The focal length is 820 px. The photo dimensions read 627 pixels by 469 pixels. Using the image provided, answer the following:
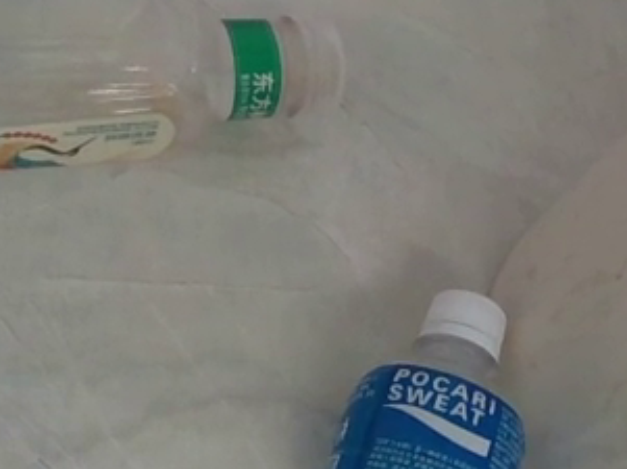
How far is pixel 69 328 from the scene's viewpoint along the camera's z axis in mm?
298

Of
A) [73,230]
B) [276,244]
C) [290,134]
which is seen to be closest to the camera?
[73,230]

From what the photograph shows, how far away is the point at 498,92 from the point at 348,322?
0.155 meters

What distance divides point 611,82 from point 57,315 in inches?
12.34

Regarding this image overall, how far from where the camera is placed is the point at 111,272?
1.021 ft

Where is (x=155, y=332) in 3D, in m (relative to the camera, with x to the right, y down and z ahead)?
(-0.057, 0.036, 0.307)

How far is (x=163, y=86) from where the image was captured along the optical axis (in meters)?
0.299

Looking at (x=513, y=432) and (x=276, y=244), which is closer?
(x=513, y=432)

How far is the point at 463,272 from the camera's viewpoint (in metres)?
0.359

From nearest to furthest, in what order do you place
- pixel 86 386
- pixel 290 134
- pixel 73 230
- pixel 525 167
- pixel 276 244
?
pixel 86 386 < pixel 73 230 < pixel 276 244 < pixel 290 134 < pixel 525 167

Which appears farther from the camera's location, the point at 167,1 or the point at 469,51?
the point at 469,51

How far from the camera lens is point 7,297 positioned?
0.296 meters

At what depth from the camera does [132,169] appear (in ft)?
1.085

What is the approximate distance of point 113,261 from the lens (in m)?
0.313

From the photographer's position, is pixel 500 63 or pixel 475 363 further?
pixel 500 63

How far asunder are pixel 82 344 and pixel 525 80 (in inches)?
10.15

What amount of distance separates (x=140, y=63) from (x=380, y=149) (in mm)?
113

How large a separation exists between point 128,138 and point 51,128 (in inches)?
1.12

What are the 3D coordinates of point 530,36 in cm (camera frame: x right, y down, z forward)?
(11.8, -10.8, 43.5)

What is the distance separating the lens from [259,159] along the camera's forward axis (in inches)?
13.79

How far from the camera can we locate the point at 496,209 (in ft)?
1.244

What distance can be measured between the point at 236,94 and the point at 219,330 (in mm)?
89

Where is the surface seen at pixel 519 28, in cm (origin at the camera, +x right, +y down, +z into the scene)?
(11.2, -11.2, 43.4)
